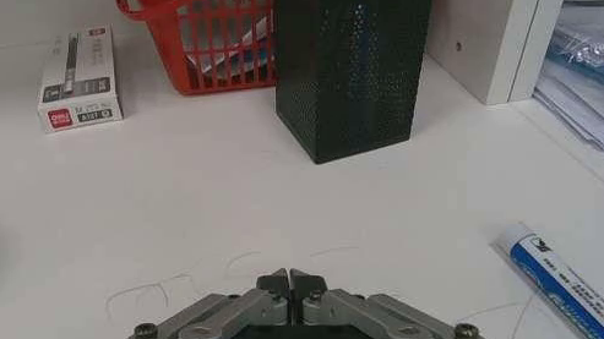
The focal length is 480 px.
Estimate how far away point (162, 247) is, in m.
0.261
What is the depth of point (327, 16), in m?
0.253
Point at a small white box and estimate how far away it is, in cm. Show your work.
Location: (79, 96)
Edge pixels: (42, 83), (114, 74)
Size in the image = √((114 − 42)² + (83 − 74)²) = 73 px
True size ≈ 5.5 cm
Distance from the camera = focal length × true size ÷ size in the image = 480 × 5.5 ÷ 73 = 36.2 cm
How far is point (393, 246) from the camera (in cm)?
25.4
